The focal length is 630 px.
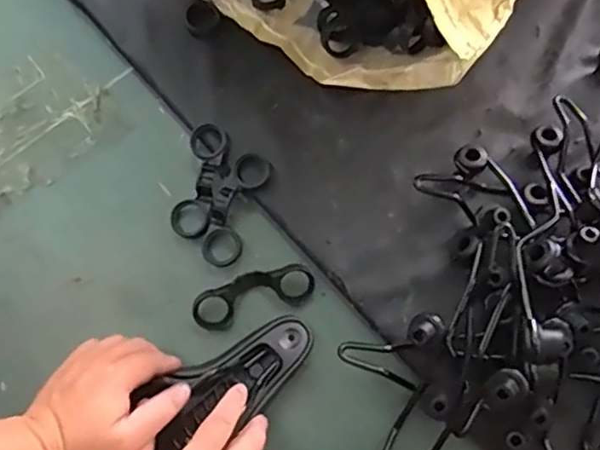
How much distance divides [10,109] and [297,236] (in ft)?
1.201

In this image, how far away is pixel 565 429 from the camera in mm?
620

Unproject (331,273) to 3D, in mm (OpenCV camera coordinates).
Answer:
(34, 51, 660)

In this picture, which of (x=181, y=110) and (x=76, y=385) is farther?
(x=181, y=110)

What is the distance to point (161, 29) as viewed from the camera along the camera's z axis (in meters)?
0.750

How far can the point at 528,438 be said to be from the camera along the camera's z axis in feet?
1.950

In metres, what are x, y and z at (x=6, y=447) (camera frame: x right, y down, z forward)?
(-0.208, 0.158, 0.446)

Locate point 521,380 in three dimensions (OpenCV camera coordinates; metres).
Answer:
(0.201, 0.141, 0.571)

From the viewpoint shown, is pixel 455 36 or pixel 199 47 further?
pixel 199 47

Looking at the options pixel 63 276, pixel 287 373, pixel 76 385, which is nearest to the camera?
pixel 76 385

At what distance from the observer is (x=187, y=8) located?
2.443 feet

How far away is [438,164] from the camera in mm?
700

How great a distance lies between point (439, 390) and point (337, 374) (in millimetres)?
107

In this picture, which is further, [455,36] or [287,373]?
[287,373]

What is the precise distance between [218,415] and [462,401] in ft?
0.786

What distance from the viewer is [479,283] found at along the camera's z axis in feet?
2.034

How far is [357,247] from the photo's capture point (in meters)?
0.673

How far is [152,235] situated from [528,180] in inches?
16.37

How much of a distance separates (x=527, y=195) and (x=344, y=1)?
289 millimetres

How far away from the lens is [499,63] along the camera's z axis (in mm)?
729

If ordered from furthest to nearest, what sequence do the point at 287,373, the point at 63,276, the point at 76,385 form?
1. the point at 63,276
2. the point at 287,373
3. the point at 76,385

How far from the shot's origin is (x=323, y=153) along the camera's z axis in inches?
27.82

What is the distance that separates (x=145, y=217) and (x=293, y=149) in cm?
18.0
